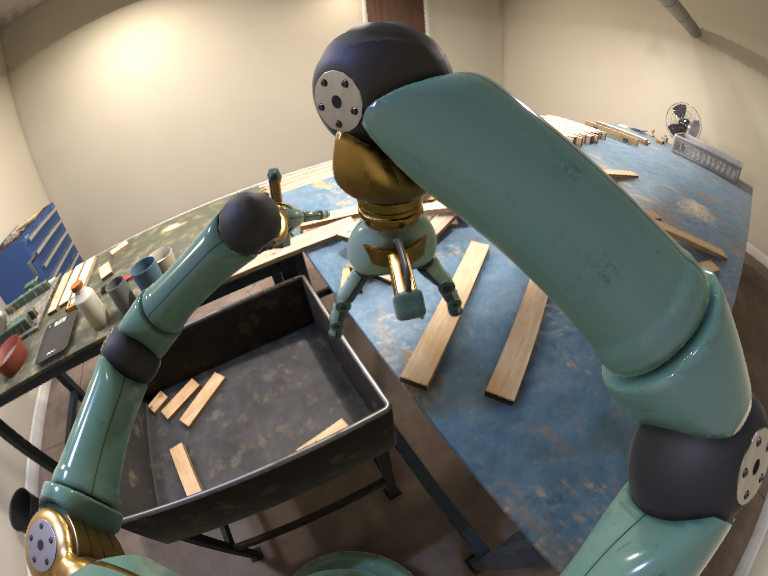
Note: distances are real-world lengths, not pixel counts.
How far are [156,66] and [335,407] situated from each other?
332.0 centimetres

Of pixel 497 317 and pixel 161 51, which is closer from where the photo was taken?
pixel 497 317

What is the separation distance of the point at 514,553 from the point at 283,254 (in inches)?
34.96

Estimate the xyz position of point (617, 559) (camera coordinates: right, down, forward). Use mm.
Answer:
(105, 122, 85)

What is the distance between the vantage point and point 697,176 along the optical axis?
132.0 cm

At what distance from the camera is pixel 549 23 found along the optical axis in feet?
9.57

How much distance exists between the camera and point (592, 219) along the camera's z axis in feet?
0.31

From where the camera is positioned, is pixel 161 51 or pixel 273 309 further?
pixel 161 51

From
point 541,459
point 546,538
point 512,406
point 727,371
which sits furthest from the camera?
point 512,406

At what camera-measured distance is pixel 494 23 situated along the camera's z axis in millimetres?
3430

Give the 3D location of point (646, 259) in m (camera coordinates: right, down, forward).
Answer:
(0.093, -0.010, 0.091)

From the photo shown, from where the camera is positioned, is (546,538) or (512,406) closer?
(546,538)

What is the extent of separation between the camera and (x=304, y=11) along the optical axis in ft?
7.97

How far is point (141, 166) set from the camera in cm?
249.0

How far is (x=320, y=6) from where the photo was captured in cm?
246.4

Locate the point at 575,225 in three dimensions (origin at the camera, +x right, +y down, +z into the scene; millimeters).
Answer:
(65, -21, 98)

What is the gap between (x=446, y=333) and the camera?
0.61 meters

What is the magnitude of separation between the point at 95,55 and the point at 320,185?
294.3 centimetres

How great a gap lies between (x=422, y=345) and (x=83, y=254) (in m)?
3.88

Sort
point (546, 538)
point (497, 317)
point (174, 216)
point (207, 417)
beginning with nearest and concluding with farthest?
point (546, 538), point (497, 317), point (207, 417), point (174, 216)

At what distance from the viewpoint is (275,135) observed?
122.07 inches

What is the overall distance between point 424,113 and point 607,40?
4.46 m

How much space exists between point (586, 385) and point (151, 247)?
140.4 centimetres
